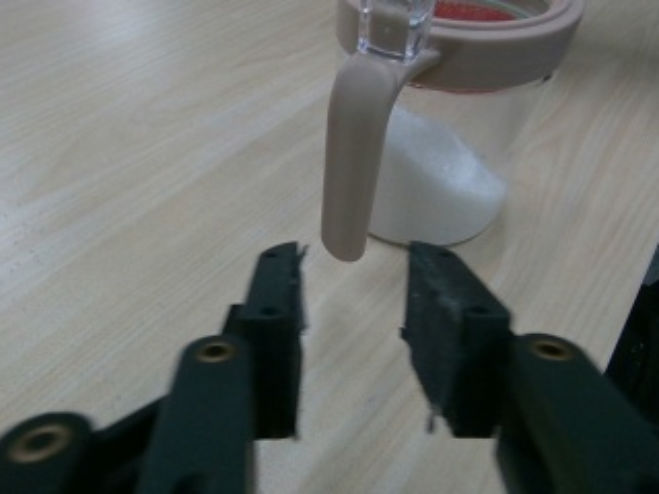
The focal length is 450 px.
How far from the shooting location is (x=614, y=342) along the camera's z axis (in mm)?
167

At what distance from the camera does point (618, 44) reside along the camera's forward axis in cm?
33.4

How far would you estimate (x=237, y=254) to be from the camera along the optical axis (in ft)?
0.626

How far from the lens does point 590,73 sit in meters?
0.304

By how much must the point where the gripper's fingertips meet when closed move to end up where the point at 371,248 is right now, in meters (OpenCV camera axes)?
(0.011, -0.007, 0.082)

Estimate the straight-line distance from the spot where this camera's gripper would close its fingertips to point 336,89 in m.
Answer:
0.052

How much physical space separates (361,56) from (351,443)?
115 mm

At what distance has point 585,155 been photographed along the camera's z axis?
0.798 ft

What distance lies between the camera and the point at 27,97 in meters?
0.268

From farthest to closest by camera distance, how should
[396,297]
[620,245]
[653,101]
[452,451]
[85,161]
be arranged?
[653,101] > [85,161] > [620,245] > [396,297] > [452,451]

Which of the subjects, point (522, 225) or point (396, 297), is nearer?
point (396, 297)

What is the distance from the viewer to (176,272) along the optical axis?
0.183m

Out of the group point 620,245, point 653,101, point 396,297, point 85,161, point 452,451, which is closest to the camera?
point 452,451

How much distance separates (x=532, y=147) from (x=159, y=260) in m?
0.201

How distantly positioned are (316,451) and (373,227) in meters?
0.093

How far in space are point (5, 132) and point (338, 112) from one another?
0.722 feet

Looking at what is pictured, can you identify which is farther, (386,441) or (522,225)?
(522,225)

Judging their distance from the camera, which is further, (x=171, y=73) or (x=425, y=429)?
(x=171, y=73)

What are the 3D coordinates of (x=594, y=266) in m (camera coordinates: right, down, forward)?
(0.112, 0.008, 0.191)

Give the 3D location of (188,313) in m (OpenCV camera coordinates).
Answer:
(-0.054, 0.026, 0.170)

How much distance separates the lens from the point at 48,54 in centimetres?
30.6

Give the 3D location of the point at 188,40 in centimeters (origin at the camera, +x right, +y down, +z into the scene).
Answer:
(-10.4, -15.2, 32.5)

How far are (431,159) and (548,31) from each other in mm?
53

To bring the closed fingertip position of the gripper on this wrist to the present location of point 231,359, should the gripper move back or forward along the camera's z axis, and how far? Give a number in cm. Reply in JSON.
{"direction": "back", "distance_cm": 4.4}

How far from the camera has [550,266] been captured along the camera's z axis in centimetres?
19.0

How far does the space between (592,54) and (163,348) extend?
0.344m

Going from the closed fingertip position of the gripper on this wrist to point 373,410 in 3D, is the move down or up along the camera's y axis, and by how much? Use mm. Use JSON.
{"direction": "down", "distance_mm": 46}
